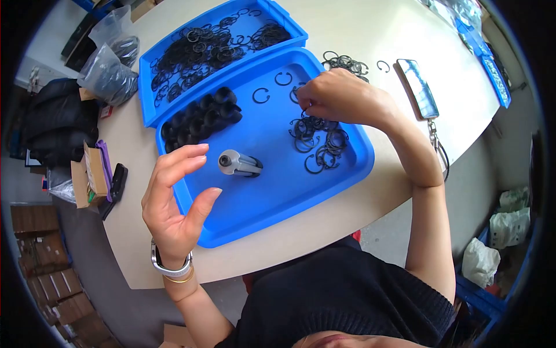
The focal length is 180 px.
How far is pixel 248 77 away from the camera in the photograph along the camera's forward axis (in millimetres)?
348

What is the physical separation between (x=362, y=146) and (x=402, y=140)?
3.90 inches

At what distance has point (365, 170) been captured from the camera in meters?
0.277

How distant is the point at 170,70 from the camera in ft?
1.218

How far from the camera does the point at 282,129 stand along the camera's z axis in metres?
0.329

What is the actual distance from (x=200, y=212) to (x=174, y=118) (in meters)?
0.264

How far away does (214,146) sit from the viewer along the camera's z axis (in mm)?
344

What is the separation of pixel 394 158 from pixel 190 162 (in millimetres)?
355

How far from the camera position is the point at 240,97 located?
34.6 centimetres

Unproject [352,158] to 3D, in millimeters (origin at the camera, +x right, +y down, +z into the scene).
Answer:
(153, -20, 312)

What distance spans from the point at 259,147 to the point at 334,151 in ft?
0.466

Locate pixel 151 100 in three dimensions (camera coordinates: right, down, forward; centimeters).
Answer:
(-32.0, -18.5, 36.9)

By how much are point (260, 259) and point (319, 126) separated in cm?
28.4

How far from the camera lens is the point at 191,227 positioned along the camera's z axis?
15.9 centimetres

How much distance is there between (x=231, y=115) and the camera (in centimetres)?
32.7

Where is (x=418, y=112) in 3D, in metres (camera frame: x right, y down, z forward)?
(0.340, -0.133, 0.290)

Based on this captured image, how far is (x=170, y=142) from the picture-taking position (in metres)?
0.324

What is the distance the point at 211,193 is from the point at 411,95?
0.449 metres
